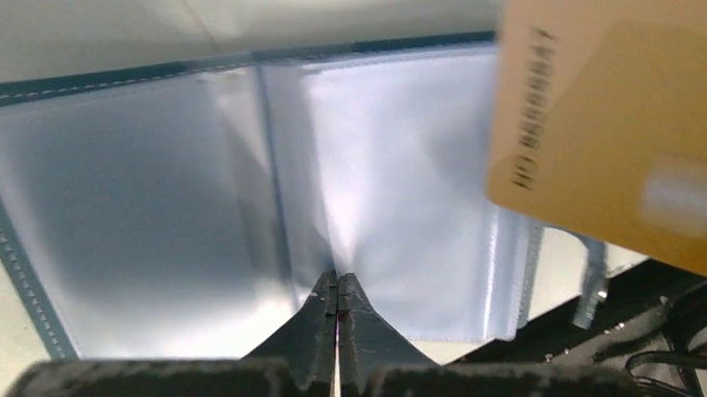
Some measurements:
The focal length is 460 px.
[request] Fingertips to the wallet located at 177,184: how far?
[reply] 2.3 in
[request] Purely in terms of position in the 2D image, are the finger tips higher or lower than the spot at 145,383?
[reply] higher
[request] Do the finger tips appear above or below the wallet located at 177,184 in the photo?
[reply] below
